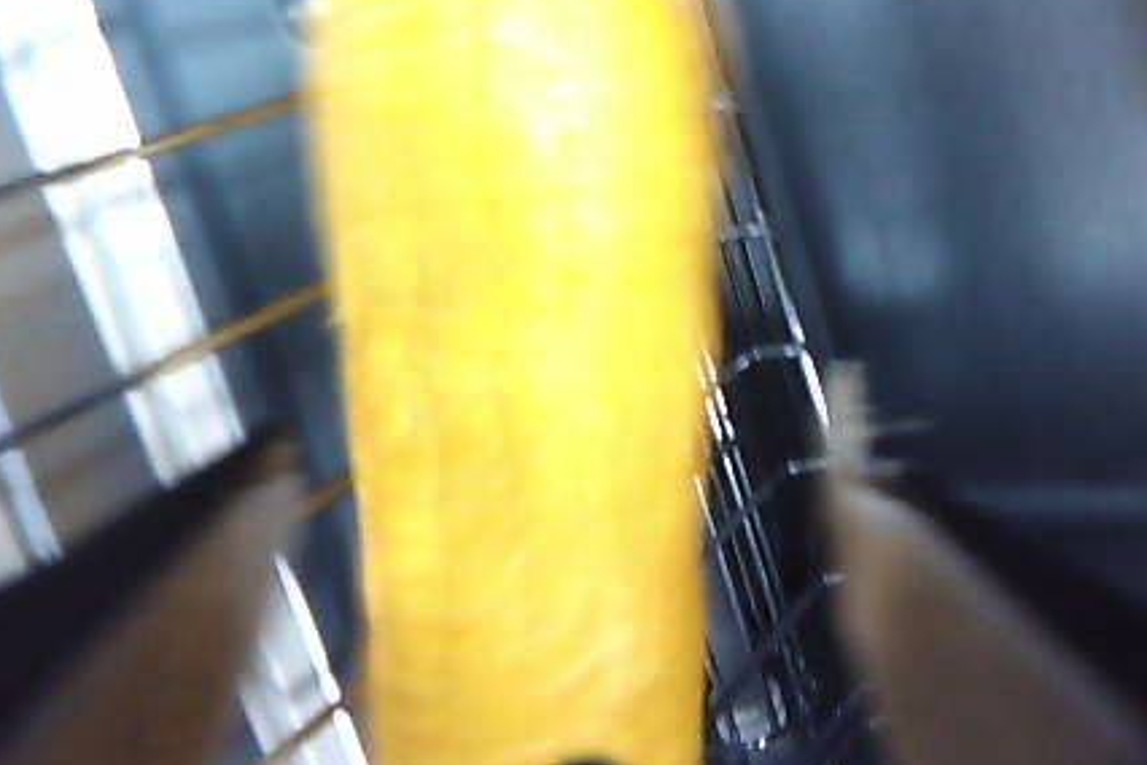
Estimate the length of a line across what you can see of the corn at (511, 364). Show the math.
Actual size ≈ 4.4 cm
Endpoints: (342, 381), (717, 345)
Apparent size = sqrt((717 - 342)^2 + (381 - 345)^2) = 377 px
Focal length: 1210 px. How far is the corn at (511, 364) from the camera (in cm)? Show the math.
Distance = focal length * actual size / apparent size = 1210 * 4.4 / 377 = 14.1 cm
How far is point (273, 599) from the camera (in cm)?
11.7
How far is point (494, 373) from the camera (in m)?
0.130
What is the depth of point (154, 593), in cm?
9.1
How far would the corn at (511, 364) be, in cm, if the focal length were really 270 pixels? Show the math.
Distance = focal length * actual size / apparent size = 270 * 4.4 / 377 = 3.2 cm
